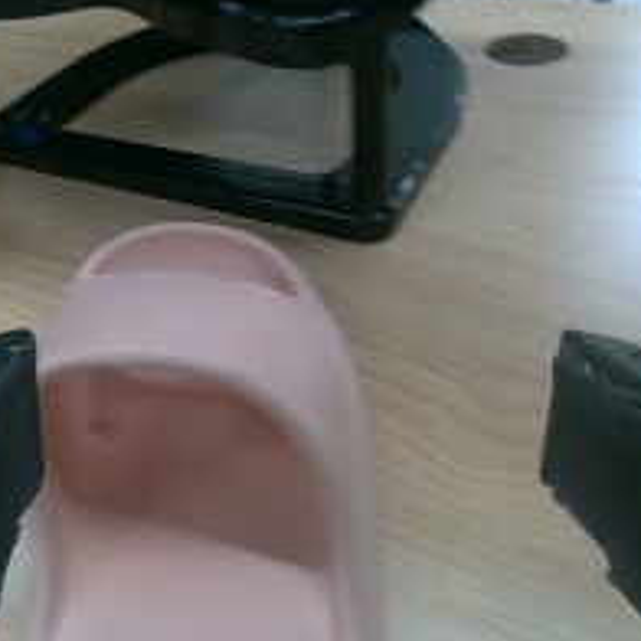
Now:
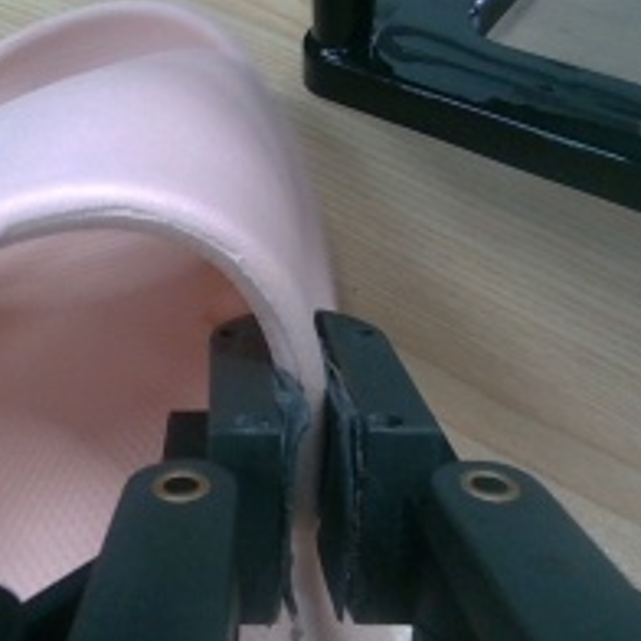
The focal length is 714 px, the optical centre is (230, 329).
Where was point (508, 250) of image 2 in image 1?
[35, 203]
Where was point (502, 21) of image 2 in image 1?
[69, 121]
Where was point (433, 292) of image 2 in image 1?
out of view
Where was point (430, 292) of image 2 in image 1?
out of view
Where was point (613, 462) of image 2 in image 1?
[45, 261]
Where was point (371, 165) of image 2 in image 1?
out of view
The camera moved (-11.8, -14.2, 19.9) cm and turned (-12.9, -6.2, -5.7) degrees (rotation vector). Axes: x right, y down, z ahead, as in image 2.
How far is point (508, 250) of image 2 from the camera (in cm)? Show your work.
In image 1: (35, 203)
Lens distortion: small
Without the rotation = (35, 203) rotated by (12.9, 6.2, 5.7) degrees = (128, 16)
Shift in x = 128 - 508 = -380 px
Pixels from centre = 128 - 230 = -102 px
Depth = (focal length * move right - pixels from centre * move ahead) / shift = (714 * (-11.8) - (-102) * 19.9) / (-380) = (-8425.2 - (-2029.8)) / (-380) = -6395.4 / (-380) = 16.8 cm
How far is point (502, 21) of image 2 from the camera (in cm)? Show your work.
In image 1: (69, 121)
Lens distortion: small
Without the rotation = (69, 121) rotated by (12.9, 6.2, 5.7) degrees = (168, -76)
Shift in x = 168 - 502 = -334 px
Pixels from centre = 168 - 230 = -62 px
Depth = (focal length * move right - pixels from centre * move ahead) / shift = (714 * (-11.8) - (-62) * 19.9) / (-334) = (-8425.2 - (-1233.8)) / (-334) = -7191.4 / (-334) = 21.5 cm
